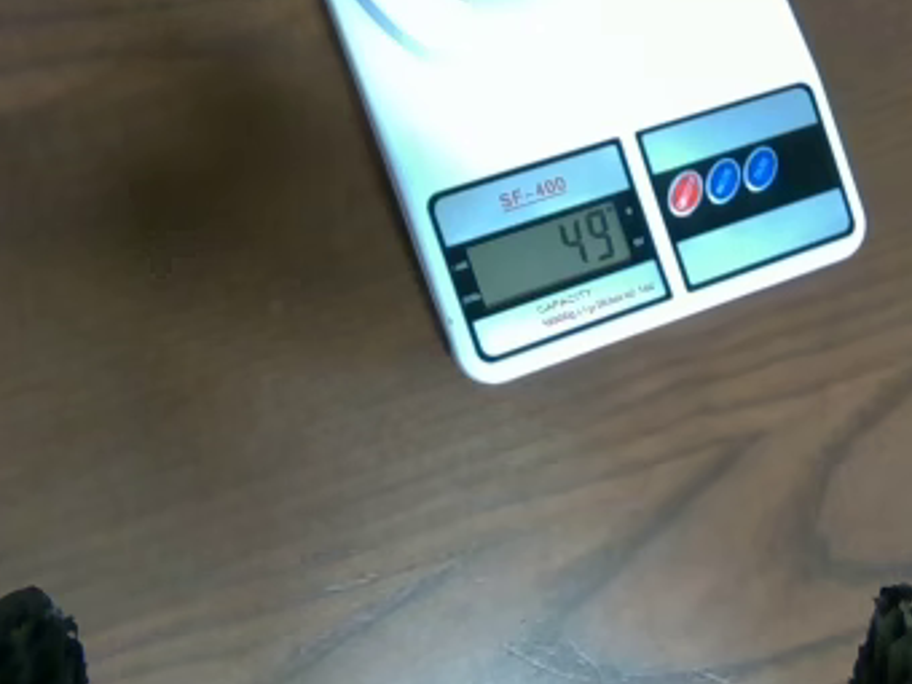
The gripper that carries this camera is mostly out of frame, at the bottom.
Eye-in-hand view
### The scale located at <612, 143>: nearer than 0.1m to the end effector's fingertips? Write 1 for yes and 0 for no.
0

